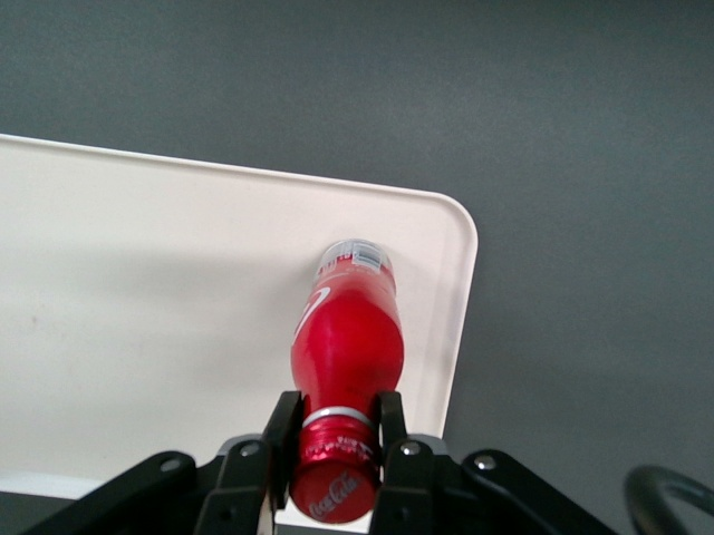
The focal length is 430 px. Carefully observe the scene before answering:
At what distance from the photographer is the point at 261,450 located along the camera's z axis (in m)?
0.111

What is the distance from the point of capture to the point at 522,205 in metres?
0.302

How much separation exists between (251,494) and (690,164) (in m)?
0.348

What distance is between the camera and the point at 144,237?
0.990 ft

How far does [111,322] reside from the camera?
0.313m

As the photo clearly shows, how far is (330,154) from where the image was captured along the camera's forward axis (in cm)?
29.3

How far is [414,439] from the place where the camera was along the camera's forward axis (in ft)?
0.369

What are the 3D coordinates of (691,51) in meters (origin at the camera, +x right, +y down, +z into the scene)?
(0.219, -0.144, 0.284)

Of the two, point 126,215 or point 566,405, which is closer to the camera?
point 126,215

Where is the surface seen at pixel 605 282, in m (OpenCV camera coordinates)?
(0.178, 0.011, 0.313)

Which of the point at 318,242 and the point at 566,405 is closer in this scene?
the point at 318,242

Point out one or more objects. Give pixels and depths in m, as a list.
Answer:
- tray [146, 290]: 0.309 m
- bottle [345, 346]: 0.162 m

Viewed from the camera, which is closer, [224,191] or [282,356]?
[224,191]

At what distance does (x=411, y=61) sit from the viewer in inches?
11.15

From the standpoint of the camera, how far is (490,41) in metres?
0.281

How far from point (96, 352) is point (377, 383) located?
261 millimetres

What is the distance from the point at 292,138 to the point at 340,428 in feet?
0.712

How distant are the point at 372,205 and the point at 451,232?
0.194ft
